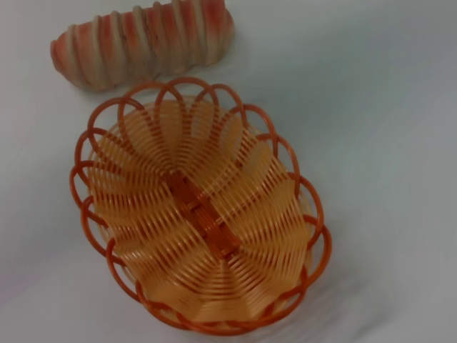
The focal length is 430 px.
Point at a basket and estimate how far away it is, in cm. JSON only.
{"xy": [207, 223], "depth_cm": 27.3}
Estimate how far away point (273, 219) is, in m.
0.26
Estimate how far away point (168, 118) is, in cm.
29.9
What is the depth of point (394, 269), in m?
0.25
